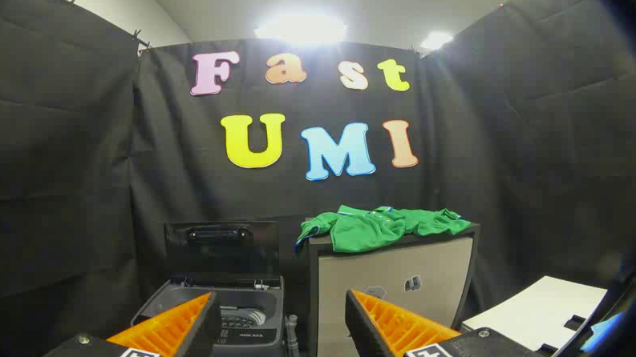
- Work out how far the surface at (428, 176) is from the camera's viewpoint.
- It's about 1404 millimeters away.
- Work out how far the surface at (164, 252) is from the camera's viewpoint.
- It's about 1008 millimeters away.
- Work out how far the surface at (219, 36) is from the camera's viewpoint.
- It's about 2436 millimeters away.
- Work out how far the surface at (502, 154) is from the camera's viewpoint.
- It's about 1067 millimeters away.
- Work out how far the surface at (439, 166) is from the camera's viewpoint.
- It's about 1406 millimeters away.
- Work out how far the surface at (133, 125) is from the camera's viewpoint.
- It's about 1005 millimeters away.
